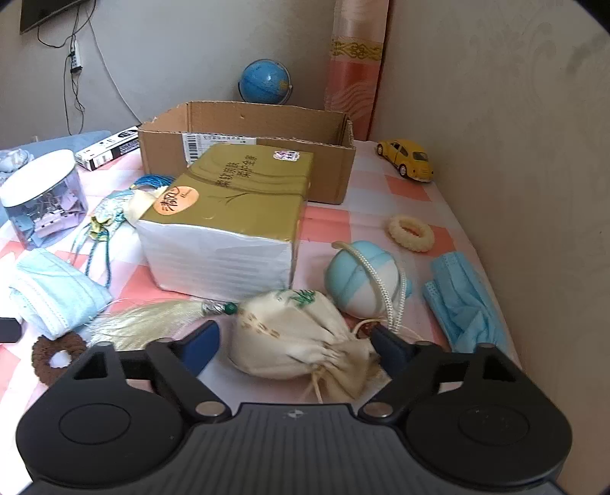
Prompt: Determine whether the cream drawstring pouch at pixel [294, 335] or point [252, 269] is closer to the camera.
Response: The cream drawstring pouch at pixel [294, 335]

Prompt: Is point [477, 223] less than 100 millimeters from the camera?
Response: No

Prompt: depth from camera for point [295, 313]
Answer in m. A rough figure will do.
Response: 0.13 meters

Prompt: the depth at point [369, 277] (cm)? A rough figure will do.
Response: 16 centimeters

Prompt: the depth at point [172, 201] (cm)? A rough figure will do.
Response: 16 centimeters

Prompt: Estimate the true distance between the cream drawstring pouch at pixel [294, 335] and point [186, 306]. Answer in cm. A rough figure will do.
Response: 9 centimeters

